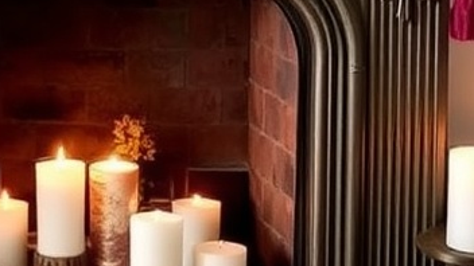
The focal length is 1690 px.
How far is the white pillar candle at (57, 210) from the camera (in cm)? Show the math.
Endpoints: (60, 147), (60, 259)
Actual size ≈ 22.0 cm
Apparent size = 259 - 147 = 112 px
Depth = focal length · actual size / apparent size = 1690 · 22.0 / 112 = 332.0 cm
